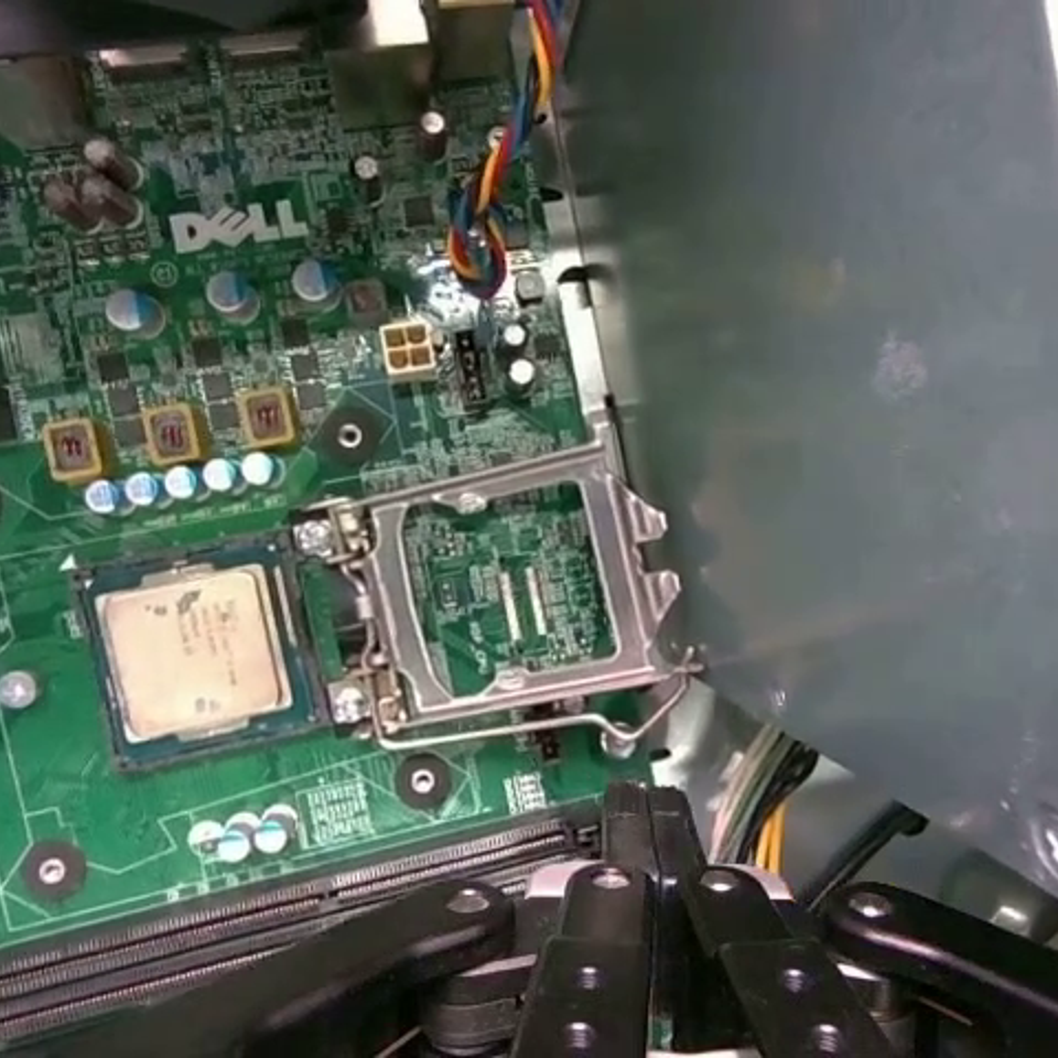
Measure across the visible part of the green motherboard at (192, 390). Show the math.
Physical size: about 16.7 cm
Edge pixels: (138, 72), (275, 878)
Apparent size = sqrt((275 - 138)^2 + (878 - 72)^2) = 818 px
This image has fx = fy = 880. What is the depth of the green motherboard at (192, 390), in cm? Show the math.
Distance = focal length * physical size / apparent size = 880 * 16.7 / 818 = 18.0 cm
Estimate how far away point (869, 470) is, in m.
0.089
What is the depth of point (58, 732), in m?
0.174
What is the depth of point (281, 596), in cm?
17.7
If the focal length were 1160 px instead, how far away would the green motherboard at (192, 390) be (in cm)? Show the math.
Distance = focal length * physical size / apparent size = 1160 * 16.7 / 818 = 23.7 cm
